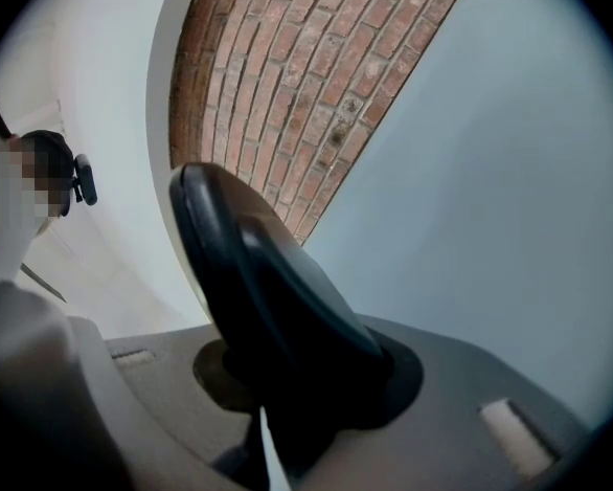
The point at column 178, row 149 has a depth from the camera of 0.458m.
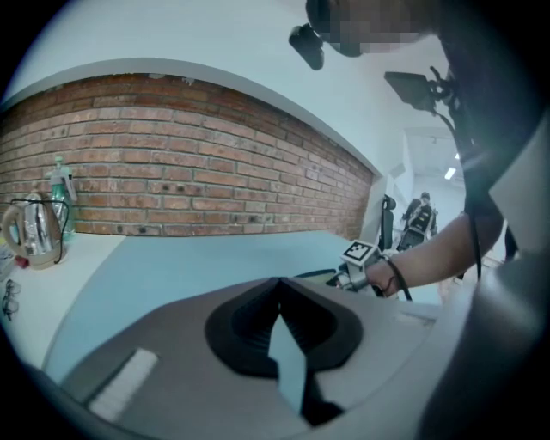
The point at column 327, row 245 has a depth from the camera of 0.703m.
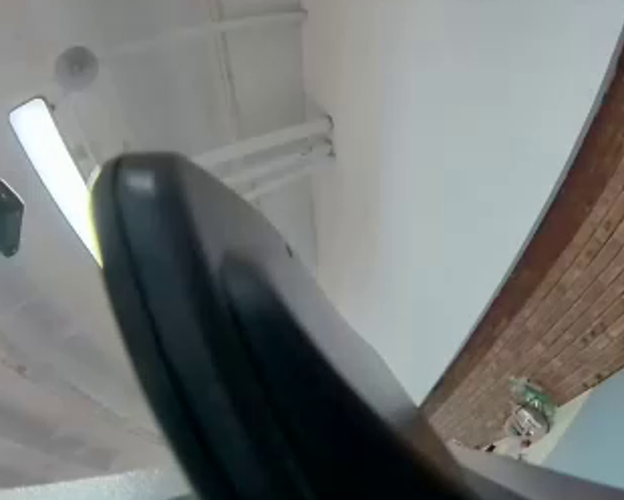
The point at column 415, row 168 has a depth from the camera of 1.370m.
